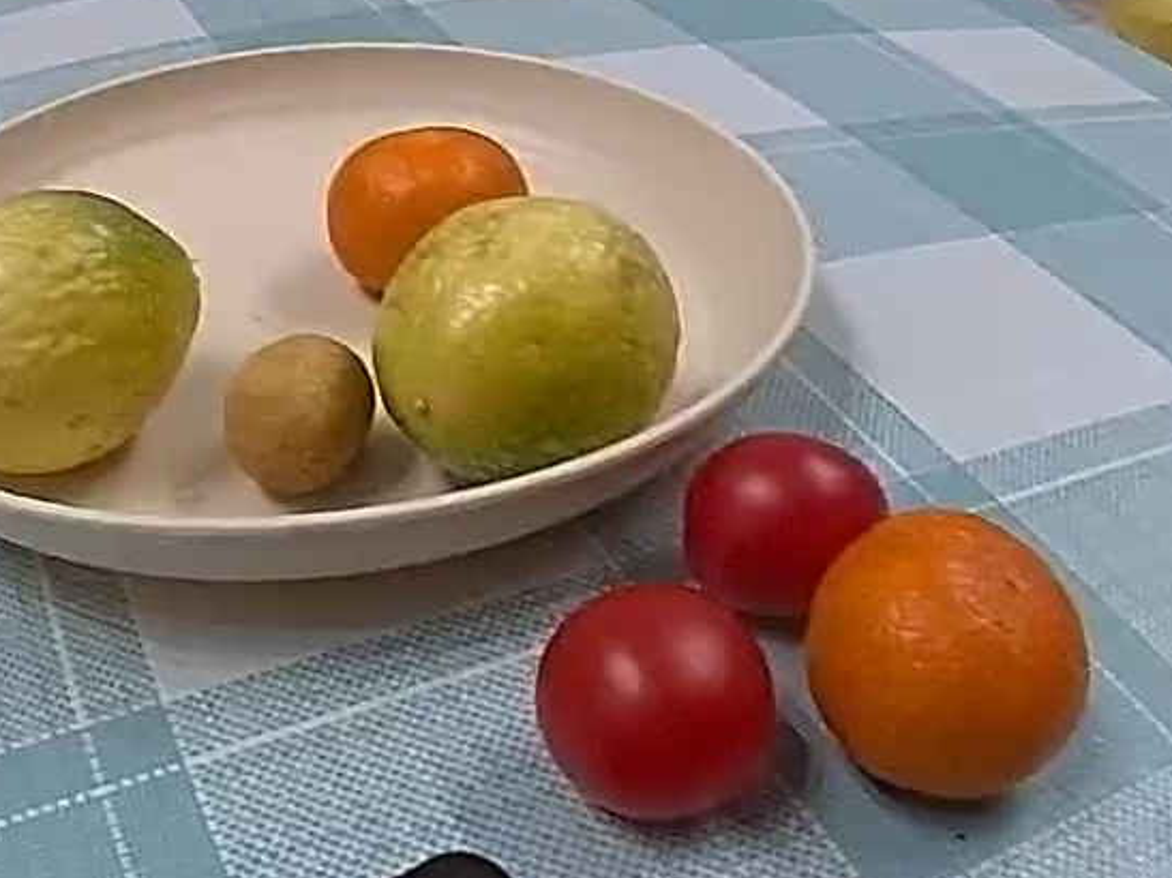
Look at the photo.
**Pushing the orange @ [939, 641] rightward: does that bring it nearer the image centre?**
no

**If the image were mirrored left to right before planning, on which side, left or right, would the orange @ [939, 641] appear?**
left

